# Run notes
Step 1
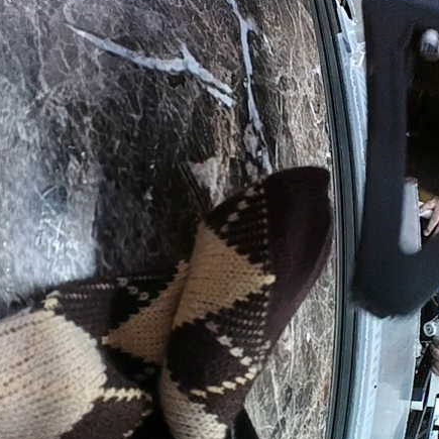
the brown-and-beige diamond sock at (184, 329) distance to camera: 7.3 cm
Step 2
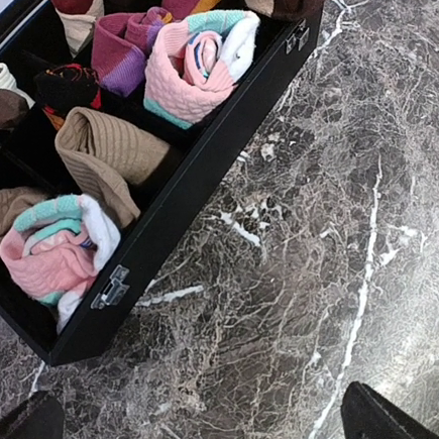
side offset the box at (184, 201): Left 1.0 cm
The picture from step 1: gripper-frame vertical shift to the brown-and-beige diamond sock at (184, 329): Up 3.7 cm
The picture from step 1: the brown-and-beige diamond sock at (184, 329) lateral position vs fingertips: Left 0.5 cm
